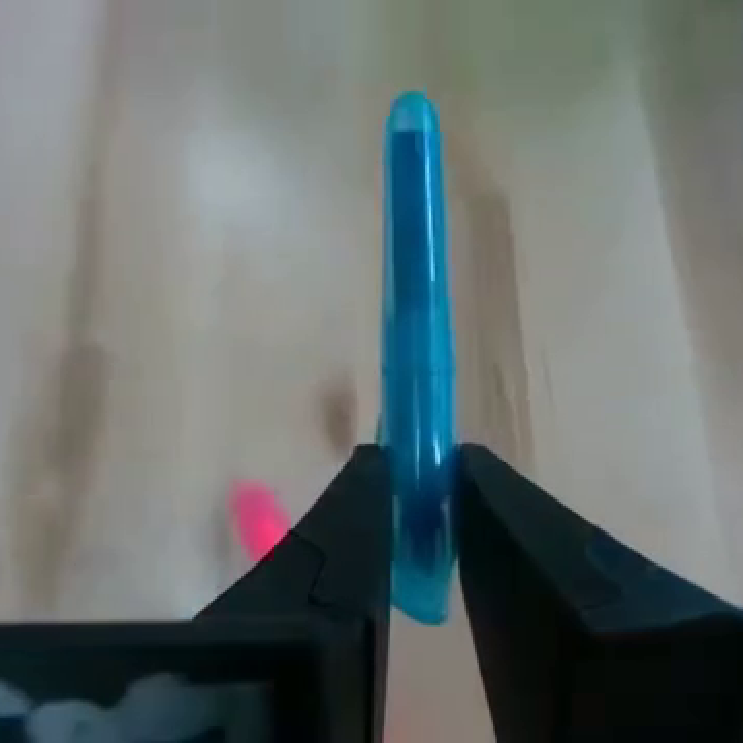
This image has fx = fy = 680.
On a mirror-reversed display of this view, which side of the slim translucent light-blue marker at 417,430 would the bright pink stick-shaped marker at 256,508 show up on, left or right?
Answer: right
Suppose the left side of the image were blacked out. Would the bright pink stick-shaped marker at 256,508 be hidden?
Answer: yes
